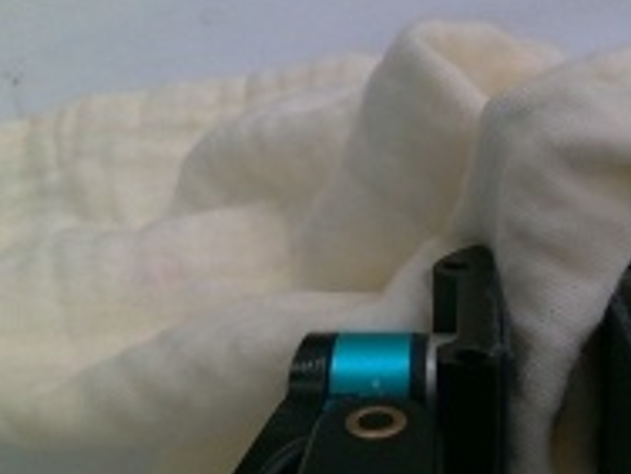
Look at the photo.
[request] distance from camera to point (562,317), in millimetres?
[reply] approximately 87 mm
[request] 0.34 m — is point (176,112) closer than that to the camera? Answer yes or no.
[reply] yes
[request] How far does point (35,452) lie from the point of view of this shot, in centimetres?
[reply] approximately 14.0 cm
